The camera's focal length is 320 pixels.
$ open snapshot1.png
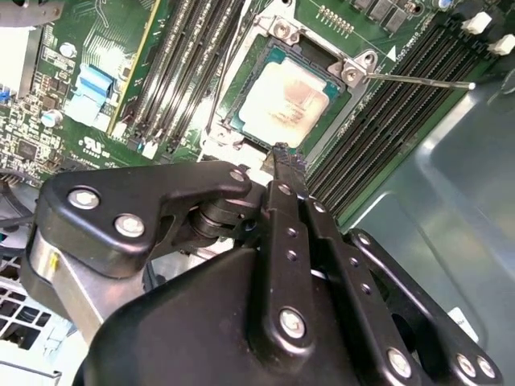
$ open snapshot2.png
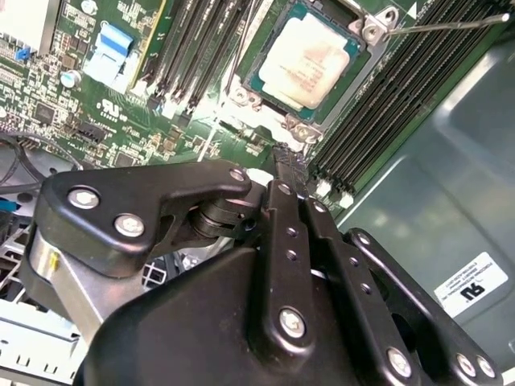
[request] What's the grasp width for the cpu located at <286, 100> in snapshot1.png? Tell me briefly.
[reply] It's about 43 mm across.
